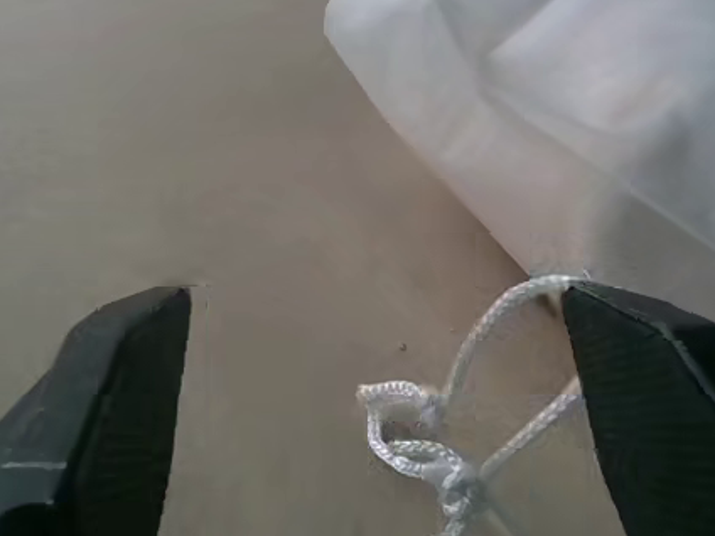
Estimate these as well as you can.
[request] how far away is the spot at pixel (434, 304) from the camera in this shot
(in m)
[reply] ~0.180 m
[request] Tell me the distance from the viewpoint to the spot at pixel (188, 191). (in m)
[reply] ~0.186 m
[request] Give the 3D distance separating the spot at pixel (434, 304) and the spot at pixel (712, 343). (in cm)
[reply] ~10.6 cm
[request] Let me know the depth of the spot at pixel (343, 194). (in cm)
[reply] ~20.3 cm
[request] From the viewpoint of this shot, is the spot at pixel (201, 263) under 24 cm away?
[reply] yes
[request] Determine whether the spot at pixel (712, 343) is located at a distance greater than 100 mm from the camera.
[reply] no
